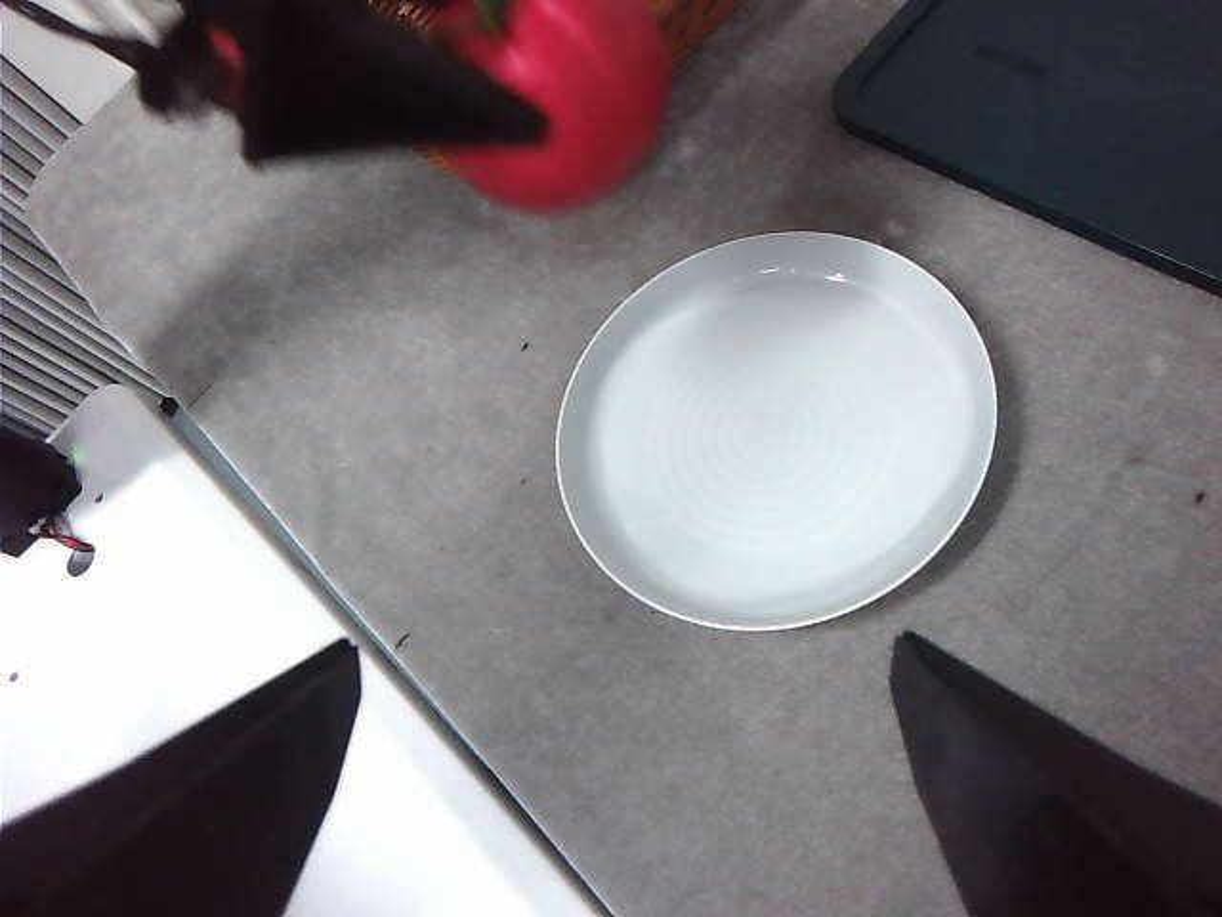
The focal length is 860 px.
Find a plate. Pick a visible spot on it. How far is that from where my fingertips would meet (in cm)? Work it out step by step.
Where the fingertips would meet: at (633, 662), depth ≈ 12.3 cm
Plate: at (778, 430), depth ≈ 37.4 cm
Ahead = object depth − fingertip depth = 37.4 − 12.3 = 25.1 cm
Right of the fingertips ≈ 6.5 cm
Down from the fingertips ≈ -4.1 cm
Total distance = √(ahead² + right² + down²) = √(25.1² + 6.5² + (-4.1)²) = 26.3 cm
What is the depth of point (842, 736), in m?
0.319
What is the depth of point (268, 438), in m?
0.480
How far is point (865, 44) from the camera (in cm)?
44.8
